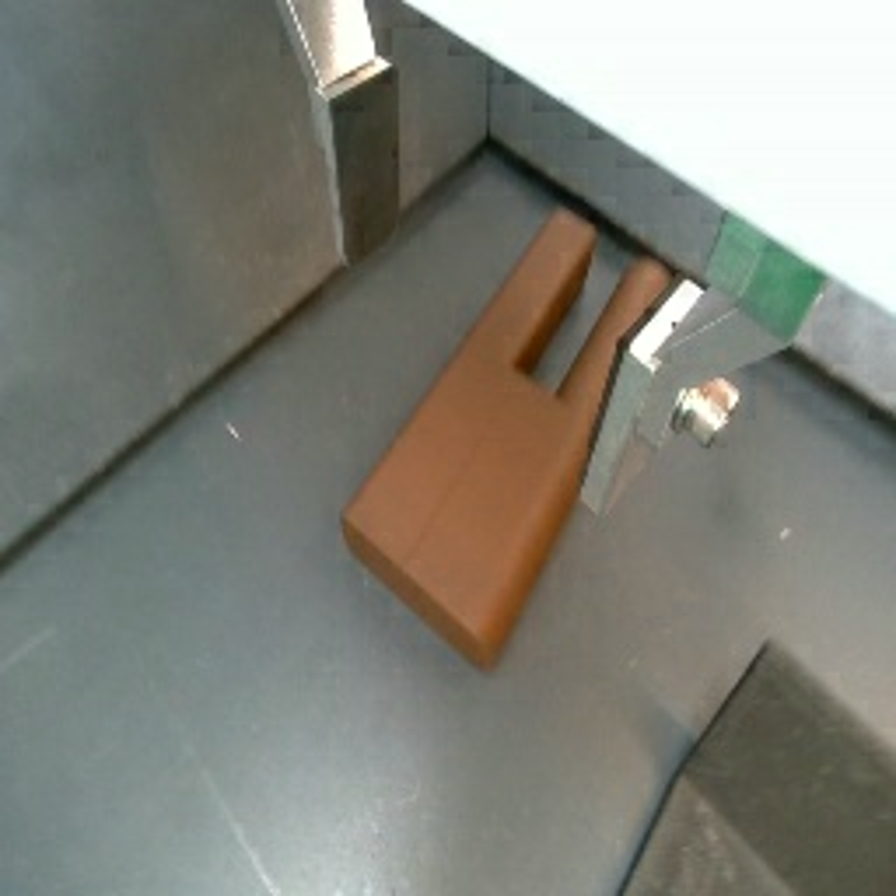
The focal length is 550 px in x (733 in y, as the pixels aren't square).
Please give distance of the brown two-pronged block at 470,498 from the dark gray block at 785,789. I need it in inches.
4.4
